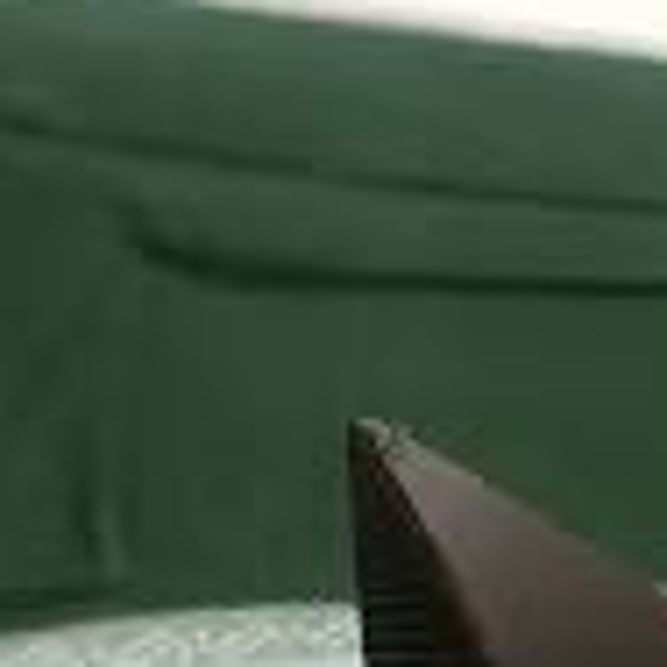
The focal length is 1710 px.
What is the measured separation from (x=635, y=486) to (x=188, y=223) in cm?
19.7

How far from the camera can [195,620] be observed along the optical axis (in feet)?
1.548

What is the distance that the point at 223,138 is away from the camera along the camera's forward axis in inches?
19.44

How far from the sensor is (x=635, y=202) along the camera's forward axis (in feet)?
1.998

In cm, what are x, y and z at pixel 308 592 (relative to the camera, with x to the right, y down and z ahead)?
(-0.7, 7.4, 49.8)

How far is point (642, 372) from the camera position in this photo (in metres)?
0.601

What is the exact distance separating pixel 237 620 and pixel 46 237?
0.120 m

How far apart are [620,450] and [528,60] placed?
0.135 meters

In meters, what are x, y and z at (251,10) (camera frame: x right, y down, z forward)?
(-0.024, -0.097, 0.510)

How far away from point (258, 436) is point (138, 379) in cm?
4.4

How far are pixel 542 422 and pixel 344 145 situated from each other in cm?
11.6

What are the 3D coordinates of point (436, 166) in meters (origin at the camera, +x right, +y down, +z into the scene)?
(0.033, -0.053, 0.548)

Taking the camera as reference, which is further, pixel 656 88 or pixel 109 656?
pixel 656 88

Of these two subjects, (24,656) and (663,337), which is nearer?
(24,656)

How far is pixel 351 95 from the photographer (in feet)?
1.733

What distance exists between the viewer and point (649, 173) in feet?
2.017

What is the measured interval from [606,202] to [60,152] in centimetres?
22.0

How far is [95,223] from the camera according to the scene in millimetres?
463

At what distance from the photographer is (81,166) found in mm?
462

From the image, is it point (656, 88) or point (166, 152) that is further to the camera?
point (656, 88)

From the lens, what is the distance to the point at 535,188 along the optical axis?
577 mm
